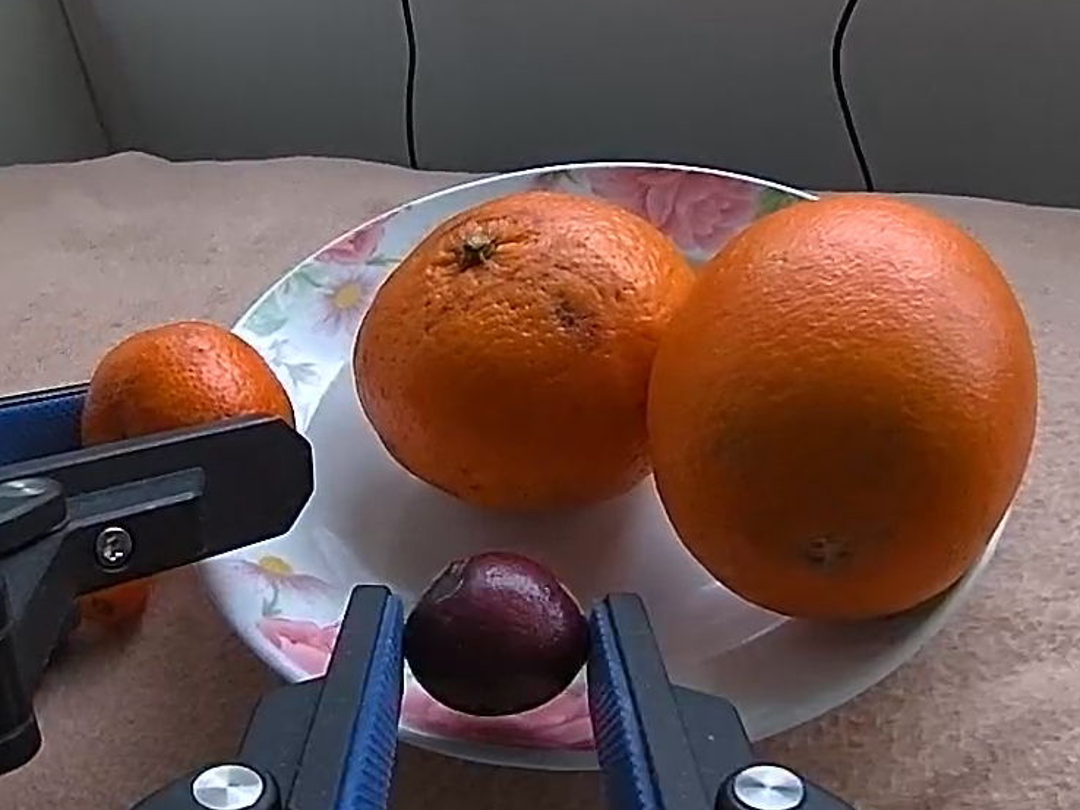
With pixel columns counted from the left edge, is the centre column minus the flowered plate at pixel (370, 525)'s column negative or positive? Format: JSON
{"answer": "positive"}

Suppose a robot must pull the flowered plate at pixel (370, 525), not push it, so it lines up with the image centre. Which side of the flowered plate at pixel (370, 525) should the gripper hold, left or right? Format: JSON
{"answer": "right"}

